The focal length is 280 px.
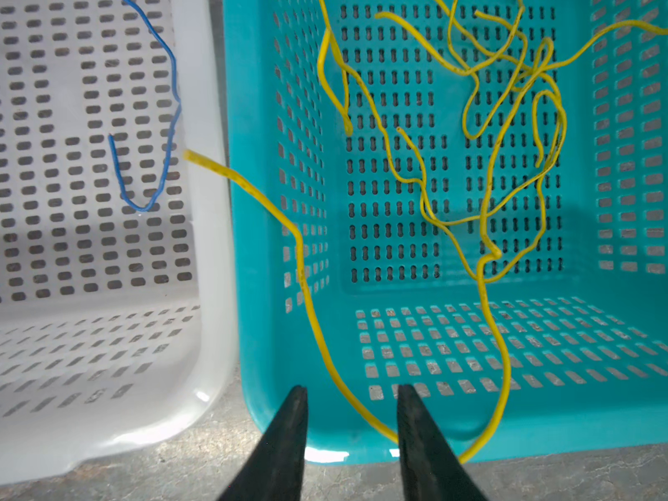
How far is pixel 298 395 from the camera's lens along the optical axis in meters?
0.093

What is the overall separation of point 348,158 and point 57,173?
0.654 feet

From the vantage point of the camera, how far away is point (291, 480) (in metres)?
0.085

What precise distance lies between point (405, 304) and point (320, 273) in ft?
0.219

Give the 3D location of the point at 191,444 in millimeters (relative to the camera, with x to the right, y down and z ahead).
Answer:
(-104, 133, 219)

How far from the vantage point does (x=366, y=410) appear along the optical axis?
0.379ft

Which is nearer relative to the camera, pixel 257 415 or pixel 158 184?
pixel 257 415

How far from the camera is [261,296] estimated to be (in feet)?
0.349

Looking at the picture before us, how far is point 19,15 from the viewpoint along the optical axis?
198 mm

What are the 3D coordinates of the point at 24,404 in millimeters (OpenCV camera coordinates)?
(-124, 58, 124)

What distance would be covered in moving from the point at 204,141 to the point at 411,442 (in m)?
0.110

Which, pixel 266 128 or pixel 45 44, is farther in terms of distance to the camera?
pixel 45 44

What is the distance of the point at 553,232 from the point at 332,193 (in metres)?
0.173

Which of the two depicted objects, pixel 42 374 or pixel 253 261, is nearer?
pixel 253 261

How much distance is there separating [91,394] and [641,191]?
1.038ft

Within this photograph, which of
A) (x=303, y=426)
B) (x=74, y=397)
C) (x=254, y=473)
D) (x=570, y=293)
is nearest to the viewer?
(x=254, y=473)

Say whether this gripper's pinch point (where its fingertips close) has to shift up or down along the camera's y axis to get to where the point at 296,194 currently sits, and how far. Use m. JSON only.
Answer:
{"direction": "up", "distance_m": 0.073}

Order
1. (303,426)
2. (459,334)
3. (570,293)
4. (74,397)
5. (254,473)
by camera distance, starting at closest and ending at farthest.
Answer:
(254,473) → (303,426) → (74,397) → (459,334) → (570,293)

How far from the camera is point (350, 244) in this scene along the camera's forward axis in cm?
20.7

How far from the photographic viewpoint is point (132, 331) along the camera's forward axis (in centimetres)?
17.1

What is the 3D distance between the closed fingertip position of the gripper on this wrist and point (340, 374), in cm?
4.2

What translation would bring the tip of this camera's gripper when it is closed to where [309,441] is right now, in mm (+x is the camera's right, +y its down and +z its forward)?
(-14, 19, 12)

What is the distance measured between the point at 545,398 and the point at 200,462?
0.761 feet

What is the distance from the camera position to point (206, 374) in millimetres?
108

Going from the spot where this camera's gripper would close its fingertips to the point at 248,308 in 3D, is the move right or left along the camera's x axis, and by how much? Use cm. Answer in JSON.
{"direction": "left", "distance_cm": 3.6}

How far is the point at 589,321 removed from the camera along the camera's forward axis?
0.545 ft

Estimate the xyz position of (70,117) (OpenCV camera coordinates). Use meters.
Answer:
(-0.179, -0.085, 0.201)
